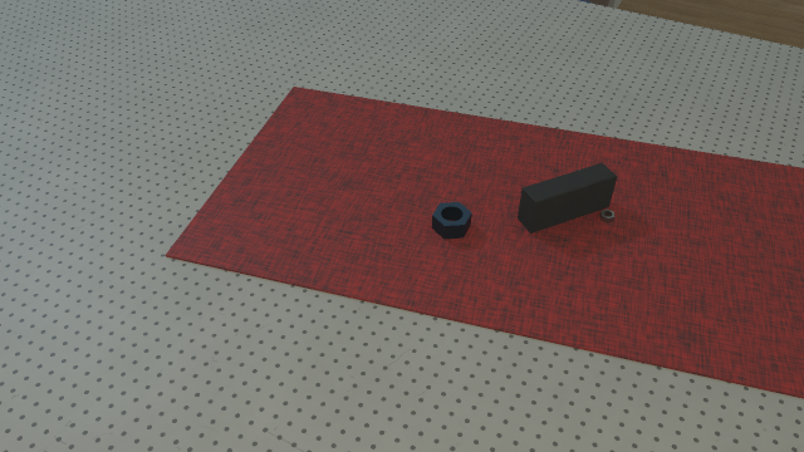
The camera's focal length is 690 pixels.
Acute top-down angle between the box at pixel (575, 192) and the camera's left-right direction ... 25 degrees
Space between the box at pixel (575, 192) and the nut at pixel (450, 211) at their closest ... 0.04 meters
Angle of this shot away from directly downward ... 47 degrees
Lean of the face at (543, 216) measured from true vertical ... 0 degrees
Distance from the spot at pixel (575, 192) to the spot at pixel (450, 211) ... 0.09 meters
